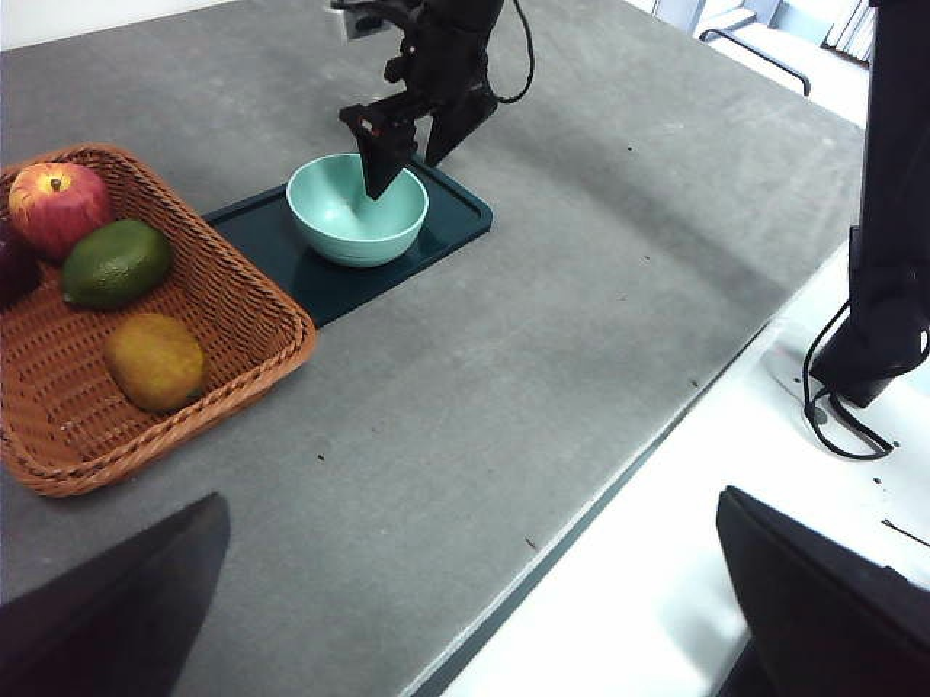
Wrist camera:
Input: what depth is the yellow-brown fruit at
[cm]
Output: About 42.9 cm
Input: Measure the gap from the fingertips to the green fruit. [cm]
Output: About 44.9 cm
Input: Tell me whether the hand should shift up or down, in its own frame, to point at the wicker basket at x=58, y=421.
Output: Down
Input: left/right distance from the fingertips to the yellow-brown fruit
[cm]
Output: 20.9 cm to the left
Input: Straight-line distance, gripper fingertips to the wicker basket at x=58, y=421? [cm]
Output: About 42.1 cm
